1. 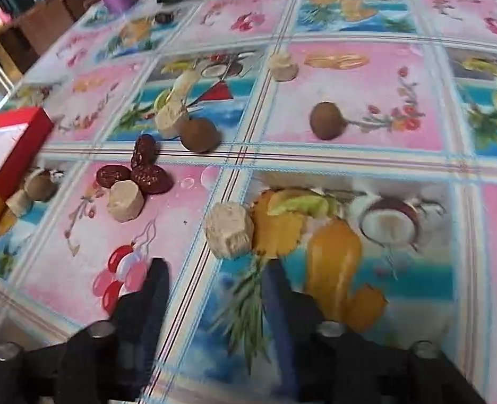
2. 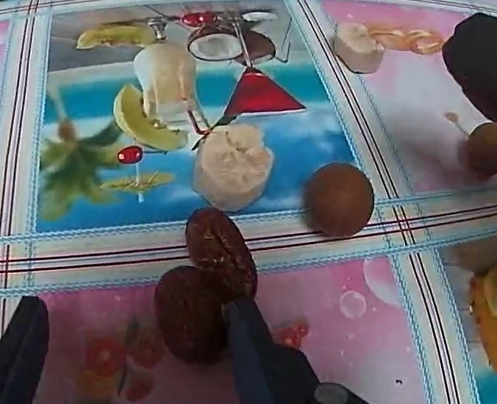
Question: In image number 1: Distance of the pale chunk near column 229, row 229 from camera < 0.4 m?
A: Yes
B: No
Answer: A

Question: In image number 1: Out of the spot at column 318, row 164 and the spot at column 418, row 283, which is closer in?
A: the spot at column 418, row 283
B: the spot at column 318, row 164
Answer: A

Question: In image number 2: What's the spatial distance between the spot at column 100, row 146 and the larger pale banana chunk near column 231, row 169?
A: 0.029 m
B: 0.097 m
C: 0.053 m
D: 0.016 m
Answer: C

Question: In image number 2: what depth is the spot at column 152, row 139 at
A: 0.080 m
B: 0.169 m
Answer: B

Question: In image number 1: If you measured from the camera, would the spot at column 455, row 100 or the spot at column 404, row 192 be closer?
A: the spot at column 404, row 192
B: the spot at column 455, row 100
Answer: A

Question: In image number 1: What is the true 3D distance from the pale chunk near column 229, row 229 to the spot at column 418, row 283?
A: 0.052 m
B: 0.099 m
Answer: B

